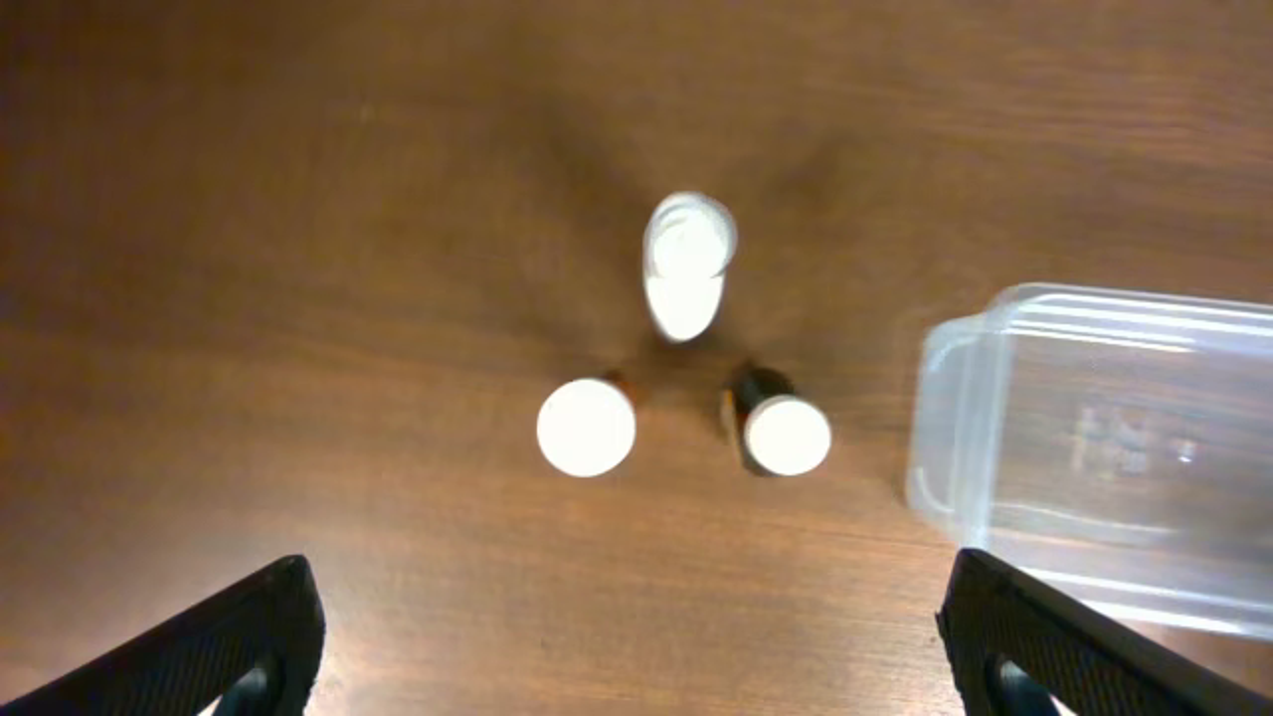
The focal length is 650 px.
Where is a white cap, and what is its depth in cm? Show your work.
Position in the image: (585, 414)
Endpoints: (586, 378), (586, 476)
Size in the image = 476 - 378 = 98 px
Actual size ≈ 3.5 cm
Distance = focal length × actual size / size in the image = 650 × 3.5 / 98 = 23.2 cm
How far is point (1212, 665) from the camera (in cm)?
35.5
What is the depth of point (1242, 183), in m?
0.355
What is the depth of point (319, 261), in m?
0.379
